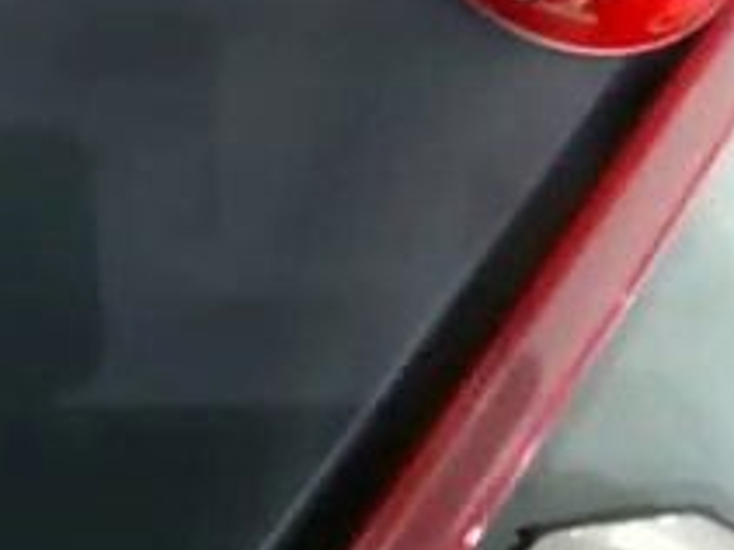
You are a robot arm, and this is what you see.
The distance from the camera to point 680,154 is 22.1 cm.
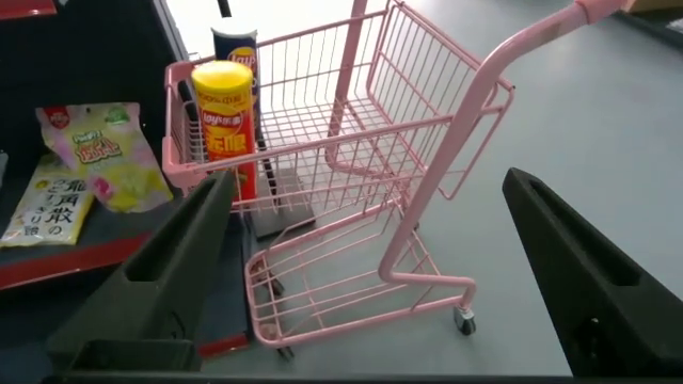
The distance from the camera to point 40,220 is 63.3 cm.
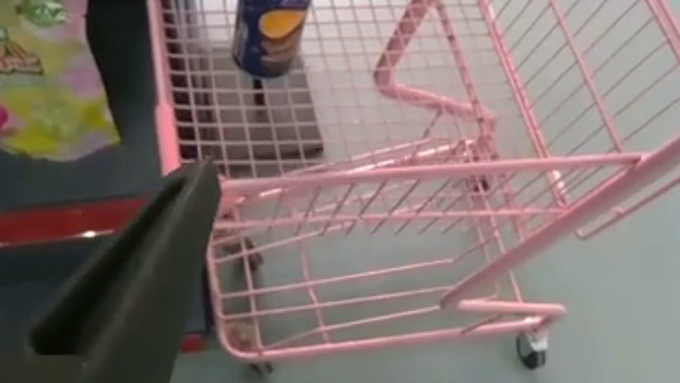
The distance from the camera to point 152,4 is 52.4 cm.
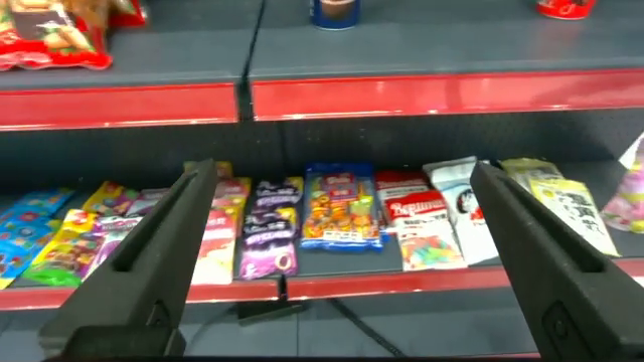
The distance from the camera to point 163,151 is 74.8 cm.
